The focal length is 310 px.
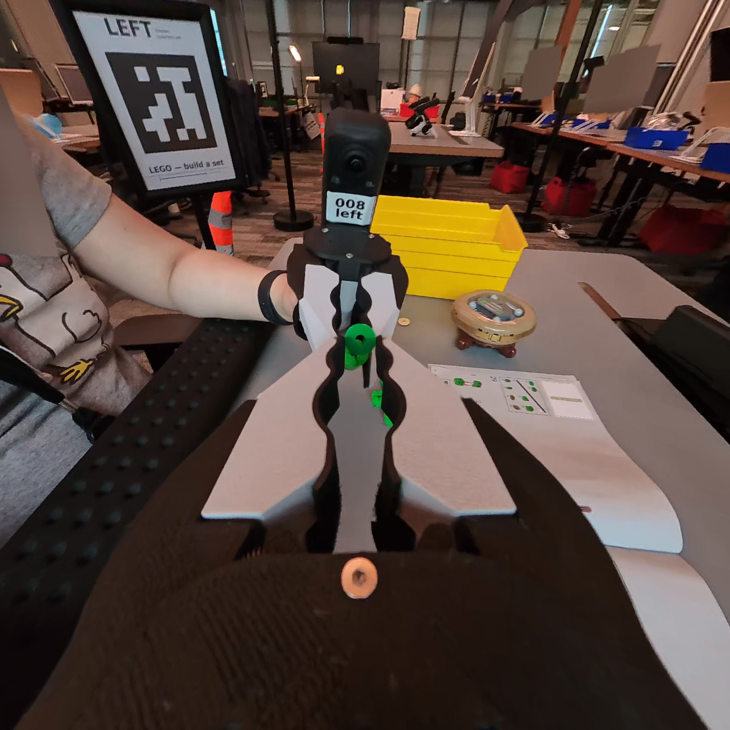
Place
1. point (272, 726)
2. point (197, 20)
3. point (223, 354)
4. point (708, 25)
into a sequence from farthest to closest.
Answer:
point (708, 25)
point (197, 20)
point (223, 354)
point (272, 726)

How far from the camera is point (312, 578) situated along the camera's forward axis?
0.05m

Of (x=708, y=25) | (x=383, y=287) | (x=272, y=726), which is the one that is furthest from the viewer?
(x=708, y=25)

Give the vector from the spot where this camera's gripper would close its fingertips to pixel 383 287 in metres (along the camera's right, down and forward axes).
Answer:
(0.015, -0.044, 0.073)

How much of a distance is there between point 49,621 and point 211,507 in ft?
0.71

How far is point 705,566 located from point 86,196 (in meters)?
0.66

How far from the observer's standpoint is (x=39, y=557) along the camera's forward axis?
19.9 cm

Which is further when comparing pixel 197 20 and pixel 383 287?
pixel 197 20

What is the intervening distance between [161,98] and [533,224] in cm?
307.4

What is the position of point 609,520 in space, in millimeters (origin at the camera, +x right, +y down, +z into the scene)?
(184, 117, 231)

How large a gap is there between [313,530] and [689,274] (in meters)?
3.28

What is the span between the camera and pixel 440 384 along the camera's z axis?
0.331 feet

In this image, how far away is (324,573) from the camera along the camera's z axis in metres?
0.05

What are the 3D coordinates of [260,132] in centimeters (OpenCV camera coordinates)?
(-103.5, -230.5, 303.6)

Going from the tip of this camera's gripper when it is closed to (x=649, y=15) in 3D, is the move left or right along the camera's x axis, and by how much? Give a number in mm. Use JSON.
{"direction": "right", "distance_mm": 4427}

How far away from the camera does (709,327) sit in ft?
1.18

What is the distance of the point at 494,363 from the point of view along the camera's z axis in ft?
1.28

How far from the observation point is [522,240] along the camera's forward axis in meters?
0.44

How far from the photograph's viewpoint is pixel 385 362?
11.7cm

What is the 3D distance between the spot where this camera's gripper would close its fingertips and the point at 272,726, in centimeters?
13.0

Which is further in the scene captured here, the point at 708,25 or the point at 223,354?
the point at 708,25

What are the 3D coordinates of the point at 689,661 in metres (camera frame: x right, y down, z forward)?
(0.193, 0.177, 0.183)

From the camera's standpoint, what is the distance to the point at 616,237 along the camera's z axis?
2.59 metres

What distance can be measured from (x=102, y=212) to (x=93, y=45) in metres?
0.44

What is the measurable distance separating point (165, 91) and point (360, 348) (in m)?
0.80

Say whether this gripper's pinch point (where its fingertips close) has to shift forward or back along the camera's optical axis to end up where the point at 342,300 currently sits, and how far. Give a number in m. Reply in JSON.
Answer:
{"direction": "forward", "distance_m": 0.101}

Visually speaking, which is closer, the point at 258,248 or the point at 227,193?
the point at 227,193
